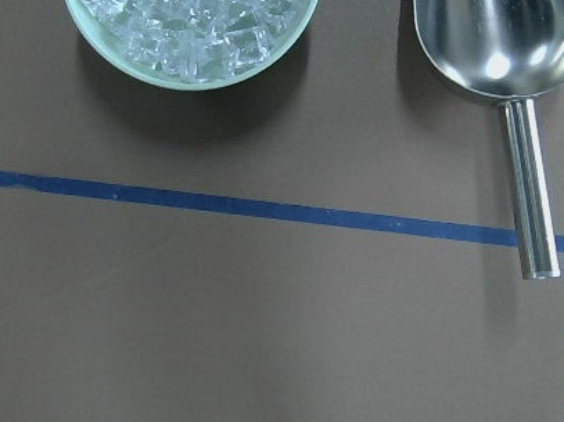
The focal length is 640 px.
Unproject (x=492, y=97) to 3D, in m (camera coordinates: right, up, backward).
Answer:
(0.111, 0.060, -0.332)

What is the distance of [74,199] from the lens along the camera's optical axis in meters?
0.388

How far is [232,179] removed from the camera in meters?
0.384

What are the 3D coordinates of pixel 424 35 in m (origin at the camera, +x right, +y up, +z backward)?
(0.077, 0.095, -0.339)

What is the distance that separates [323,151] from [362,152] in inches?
0.91

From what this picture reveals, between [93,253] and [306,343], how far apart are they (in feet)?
0.452

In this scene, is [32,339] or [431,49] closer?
[431,49]

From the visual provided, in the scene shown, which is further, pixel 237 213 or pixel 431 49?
pixel 237 213

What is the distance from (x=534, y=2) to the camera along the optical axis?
35.0 cm

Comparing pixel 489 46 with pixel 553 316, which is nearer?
pixel 489 46

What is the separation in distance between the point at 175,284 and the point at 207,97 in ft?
0.372

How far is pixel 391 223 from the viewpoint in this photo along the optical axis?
38.0cm

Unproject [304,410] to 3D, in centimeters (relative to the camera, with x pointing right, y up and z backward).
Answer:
(1.3, -11.9, -38.6)

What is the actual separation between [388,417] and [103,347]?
0.575 feet

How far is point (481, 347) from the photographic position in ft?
1.249

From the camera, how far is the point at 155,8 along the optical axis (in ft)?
1.138

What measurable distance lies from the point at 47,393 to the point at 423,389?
0.224 m

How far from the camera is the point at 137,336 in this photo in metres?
0.389

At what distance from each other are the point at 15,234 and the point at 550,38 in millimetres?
329

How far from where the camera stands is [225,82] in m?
0.327

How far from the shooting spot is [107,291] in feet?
1.275
